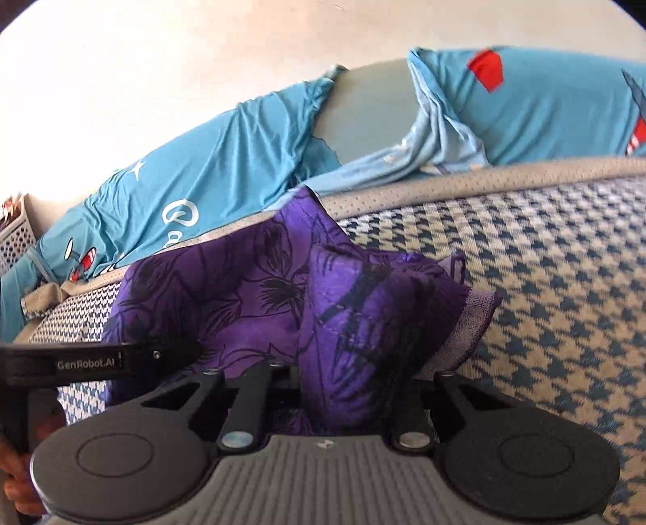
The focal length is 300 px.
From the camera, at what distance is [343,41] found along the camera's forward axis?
33.0cm

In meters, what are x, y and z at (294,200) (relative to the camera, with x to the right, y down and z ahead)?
(-0.022, -0.059, 0.217)

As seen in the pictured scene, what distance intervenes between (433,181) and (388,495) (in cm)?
31.9

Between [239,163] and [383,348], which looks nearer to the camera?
[383,348]

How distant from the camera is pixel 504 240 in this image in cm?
22.4

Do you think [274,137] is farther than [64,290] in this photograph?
No

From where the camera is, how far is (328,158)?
1.144ft

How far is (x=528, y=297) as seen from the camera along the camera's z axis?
176 mm

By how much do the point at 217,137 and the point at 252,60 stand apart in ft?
0.469

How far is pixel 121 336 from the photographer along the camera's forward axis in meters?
0.170

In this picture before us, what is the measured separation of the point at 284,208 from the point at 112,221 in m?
0.444

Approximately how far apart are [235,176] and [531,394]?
1.307 ft

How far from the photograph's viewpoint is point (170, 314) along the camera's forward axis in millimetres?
188

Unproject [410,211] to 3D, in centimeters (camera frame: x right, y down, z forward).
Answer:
(9.1, -7.3, 30.5)

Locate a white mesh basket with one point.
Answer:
(16, 242)

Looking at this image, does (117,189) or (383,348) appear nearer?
(383,348)

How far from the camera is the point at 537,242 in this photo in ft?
0.677

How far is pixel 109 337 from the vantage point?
17.1cm
